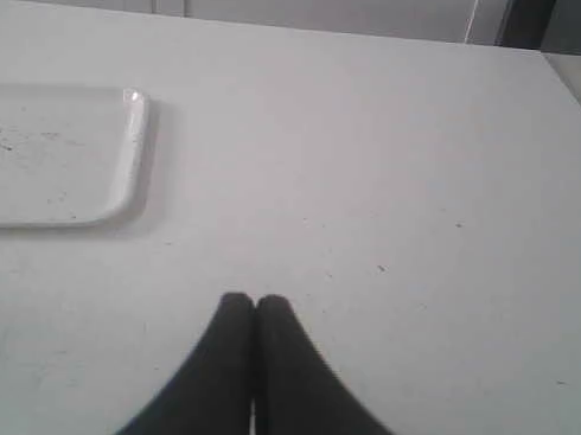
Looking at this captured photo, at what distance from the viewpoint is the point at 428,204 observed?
433 mm

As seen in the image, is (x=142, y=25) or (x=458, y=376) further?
(x=142, y=25)

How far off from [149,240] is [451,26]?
904 millimetres

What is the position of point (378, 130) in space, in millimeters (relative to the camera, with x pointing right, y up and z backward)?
(77, 76, -511)

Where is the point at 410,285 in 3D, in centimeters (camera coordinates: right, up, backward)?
(7.3, -4.1, -36.6)

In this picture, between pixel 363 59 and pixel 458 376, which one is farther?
pixel 363 59

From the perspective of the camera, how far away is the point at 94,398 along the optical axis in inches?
11.19

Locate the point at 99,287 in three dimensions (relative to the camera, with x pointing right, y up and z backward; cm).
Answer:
(-11.2, -4.1, -34.0)

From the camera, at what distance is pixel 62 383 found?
11.39 inches

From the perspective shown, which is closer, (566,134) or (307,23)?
(566,134)

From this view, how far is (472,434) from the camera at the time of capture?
292mm

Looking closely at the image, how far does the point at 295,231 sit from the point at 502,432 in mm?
167

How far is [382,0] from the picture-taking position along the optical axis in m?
1.075

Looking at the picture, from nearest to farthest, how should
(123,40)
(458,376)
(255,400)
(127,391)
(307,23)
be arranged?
(255,400) → (127,391) → (458,376) → (123,40) → (307,23)

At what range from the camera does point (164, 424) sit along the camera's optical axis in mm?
72

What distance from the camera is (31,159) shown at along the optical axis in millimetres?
431

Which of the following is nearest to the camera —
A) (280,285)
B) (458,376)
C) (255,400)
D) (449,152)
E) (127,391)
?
(255,400)

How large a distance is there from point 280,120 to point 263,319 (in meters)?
0.421

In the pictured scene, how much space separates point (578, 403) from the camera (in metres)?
0.312

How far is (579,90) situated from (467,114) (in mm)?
153

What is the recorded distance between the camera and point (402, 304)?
353 millimetres

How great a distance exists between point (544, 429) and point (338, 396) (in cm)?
25.6
